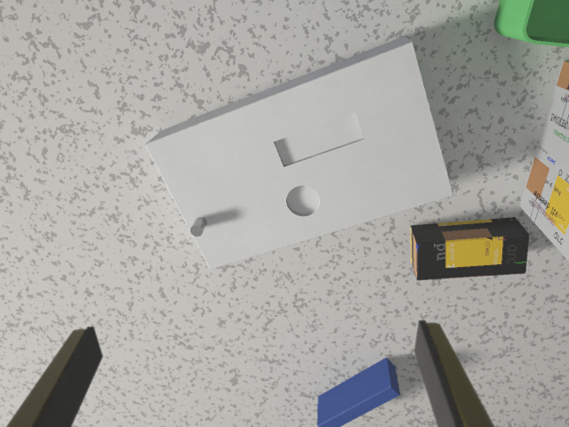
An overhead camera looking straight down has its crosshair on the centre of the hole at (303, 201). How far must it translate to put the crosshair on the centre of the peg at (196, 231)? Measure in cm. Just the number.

6.7

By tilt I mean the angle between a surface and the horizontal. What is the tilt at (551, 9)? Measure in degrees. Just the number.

0

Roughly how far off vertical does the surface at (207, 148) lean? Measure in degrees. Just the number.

90

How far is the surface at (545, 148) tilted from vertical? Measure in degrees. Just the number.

0

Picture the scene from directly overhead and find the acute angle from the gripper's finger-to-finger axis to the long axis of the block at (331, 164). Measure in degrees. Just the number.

20

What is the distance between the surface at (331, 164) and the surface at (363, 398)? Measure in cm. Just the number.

18.9

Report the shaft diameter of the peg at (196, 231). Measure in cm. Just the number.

0.8

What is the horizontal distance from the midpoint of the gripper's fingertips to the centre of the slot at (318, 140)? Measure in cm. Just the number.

1.2

